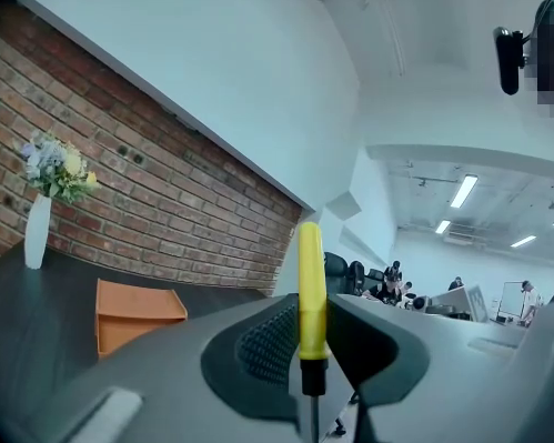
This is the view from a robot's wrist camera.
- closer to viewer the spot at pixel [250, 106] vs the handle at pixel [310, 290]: the handle at pixel [310, 290]
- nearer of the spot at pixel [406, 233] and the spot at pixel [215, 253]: the spot at pixel [215, 253]
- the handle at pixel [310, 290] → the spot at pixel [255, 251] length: 99.0 cm
